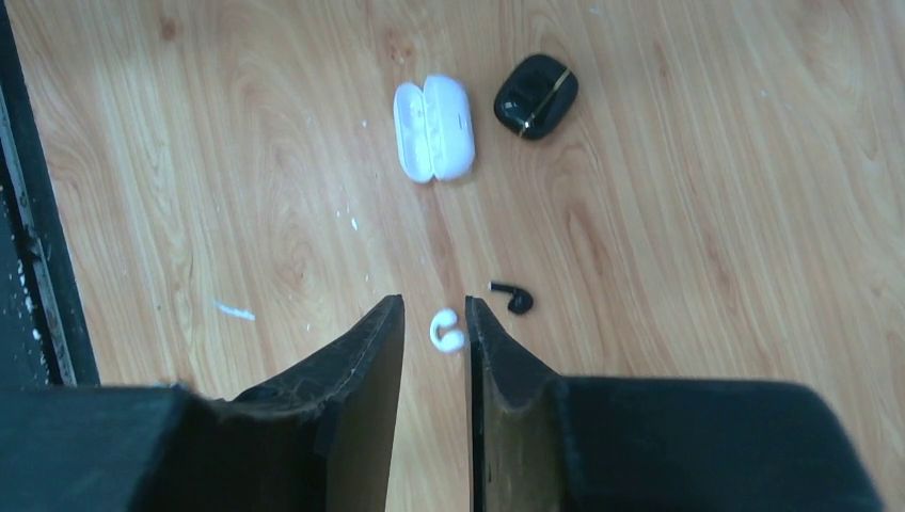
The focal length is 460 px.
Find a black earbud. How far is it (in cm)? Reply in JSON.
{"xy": [523, 301], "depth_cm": 30.4}
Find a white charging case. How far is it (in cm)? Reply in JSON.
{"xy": [431, 114], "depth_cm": 29.7}
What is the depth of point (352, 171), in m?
0.320
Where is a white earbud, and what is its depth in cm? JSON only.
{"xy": [447, 344], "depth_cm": 30.4}
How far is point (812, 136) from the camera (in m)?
0.300
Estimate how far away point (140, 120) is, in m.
0.331
